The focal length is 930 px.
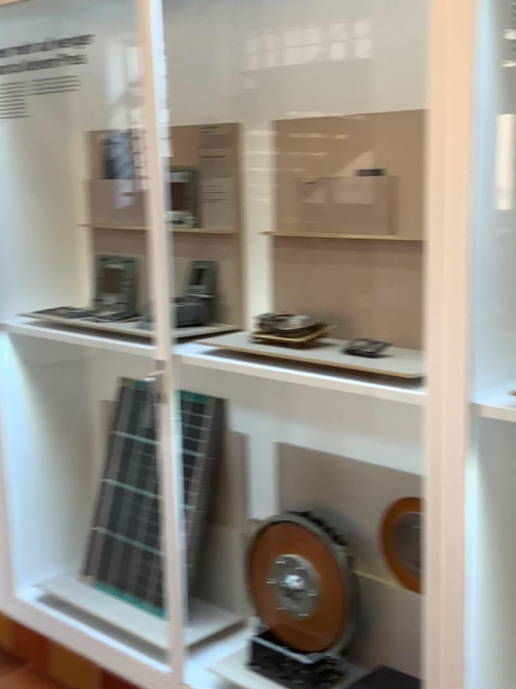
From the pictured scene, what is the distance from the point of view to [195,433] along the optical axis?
2902 mm

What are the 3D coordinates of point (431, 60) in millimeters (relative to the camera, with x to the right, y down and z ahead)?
(333, -544, 1765)

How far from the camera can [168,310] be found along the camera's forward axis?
2853 millimetres

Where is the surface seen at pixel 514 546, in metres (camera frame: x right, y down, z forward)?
(0.62, 0.49, 2.22)

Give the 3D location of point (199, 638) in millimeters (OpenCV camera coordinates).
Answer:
(-178, 899, 2857)

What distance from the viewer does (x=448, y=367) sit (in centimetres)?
185

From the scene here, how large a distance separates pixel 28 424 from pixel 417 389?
1805mm

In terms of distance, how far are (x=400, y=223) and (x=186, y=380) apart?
2.51ft

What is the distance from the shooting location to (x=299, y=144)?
8.24 ft

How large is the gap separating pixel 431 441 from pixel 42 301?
1.83 m

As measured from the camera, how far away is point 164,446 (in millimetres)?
2420

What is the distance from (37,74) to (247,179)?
0.99m

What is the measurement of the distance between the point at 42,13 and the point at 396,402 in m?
1.84

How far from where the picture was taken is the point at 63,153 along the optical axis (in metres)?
3.20

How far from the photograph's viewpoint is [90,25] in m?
3.05

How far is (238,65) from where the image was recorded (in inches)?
104

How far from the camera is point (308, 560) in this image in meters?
2.55

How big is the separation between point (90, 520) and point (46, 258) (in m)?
0.93
